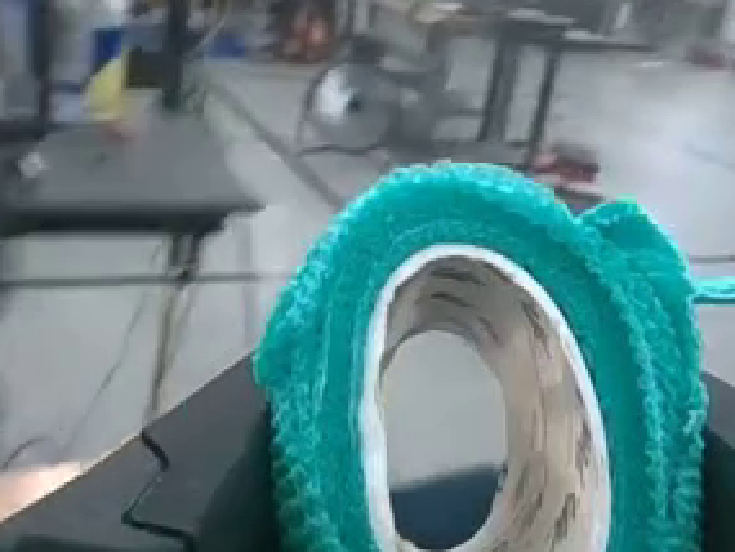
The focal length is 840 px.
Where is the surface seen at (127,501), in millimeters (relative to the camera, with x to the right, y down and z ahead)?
(-18, 17, 64)

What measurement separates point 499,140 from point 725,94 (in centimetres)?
161.4

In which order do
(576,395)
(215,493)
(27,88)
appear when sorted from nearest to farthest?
(215,493) < (576,395) < (27,88)

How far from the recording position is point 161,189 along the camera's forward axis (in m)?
1.127

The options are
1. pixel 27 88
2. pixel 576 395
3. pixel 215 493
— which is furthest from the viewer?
pixel 27 88

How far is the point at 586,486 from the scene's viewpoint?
8.4 centimetres

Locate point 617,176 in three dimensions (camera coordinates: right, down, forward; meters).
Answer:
(1.326, -0.530, 4.396)

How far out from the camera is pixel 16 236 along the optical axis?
103.0 cm

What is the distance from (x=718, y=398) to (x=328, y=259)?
41mm

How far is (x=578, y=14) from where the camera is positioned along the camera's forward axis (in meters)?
4.831

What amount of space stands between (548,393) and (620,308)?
1.4 centimetres

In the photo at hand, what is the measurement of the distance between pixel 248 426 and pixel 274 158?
4.242 meters

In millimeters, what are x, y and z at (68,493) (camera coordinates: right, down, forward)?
(-23, 17, 66)

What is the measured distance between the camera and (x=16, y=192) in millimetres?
1035

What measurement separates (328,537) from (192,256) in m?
1.405

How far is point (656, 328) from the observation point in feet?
0.279

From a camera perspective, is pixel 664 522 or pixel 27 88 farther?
pixel 27 88

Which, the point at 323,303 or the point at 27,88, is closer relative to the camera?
the point at 323,303

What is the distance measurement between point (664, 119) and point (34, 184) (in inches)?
181.18

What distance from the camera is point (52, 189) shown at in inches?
41.75

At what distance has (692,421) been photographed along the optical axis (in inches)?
3.14

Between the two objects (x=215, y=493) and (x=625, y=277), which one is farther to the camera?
(x=625, y=277)

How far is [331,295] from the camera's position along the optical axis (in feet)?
0.272
